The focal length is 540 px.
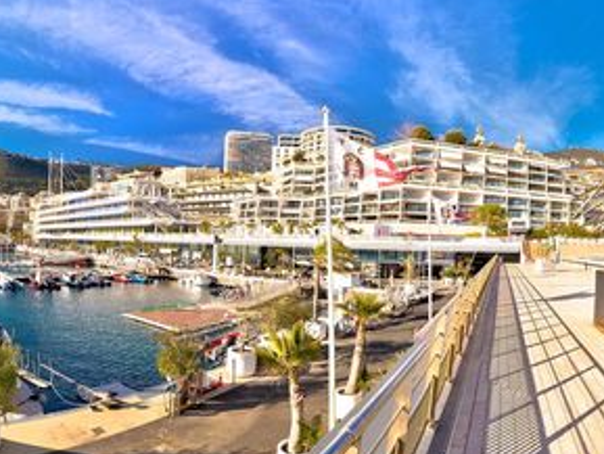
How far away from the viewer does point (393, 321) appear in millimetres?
33955

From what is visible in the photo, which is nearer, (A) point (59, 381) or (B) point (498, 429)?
(B) point (498, 429)

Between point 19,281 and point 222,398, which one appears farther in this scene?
point 19,281

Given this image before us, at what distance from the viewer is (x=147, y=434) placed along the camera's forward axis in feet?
38.2

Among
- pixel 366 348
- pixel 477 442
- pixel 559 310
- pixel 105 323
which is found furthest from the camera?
pixel 105 323

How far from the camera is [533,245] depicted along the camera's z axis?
217 ft

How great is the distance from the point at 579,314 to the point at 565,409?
10960mm

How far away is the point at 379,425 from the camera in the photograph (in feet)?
12.0

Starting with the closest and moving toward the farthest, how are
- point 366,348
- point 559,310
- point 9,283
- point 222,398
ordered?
point 222,398
point 559,310
point 366,348
point 9,283

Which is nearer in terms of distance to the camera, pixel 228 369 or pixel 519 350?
pixel 519 350

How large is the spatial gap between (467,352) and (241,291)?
43475 millimetres

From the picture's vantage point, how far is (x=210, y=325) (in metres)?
32.4

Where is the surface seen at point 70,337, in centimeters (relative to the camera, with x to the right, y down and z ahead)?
(-1464, 705, 3123)

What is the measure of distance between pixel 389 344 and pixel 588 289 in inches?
351

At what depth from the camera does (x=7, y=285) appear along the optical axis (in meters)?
50.2

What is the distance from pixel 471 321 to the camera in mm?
12907

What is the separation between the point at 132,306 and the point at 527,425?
136 ft

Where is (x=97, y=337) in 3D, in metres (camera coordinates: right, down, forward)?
(-12.96, 7.03, 31.59)

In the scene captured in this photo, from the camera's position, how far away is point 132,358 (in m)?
27.0

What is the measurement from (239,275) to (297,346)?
5400 centimetres

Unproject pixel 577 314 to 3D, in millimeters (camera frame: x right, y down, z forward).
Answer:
(7385, 2494, 17649)

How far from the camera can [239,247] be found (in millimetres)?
79719

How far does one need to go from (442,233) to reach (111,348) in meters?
47.8
